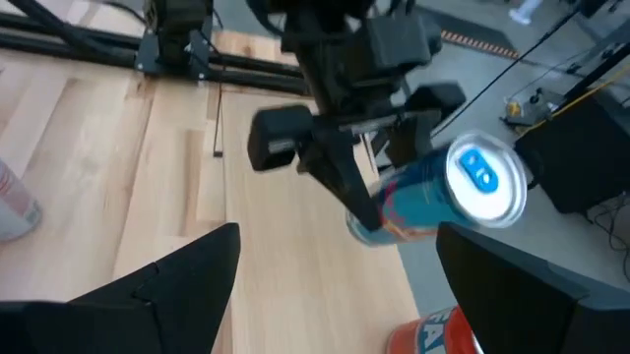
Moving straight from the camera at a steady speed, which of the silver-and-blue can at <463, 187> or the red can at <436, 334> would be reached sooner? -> the silver-and-blue can
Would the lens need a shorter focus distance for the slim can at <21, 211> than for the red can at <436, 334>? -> no
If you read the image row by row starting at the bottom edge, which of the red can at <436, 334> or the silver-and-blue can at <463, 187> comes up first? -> the red can
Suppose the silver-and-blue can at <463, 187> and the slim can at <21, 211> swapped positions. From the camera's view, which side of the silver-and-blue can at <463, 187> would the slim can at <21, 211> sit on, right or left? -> right
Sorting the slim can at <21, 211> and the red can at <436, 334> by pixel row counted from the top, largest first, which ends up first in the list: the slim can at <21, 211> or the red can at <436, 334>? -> the red can
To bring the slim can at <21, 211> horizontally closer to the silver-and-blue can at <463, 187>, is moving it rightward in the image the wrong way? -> no
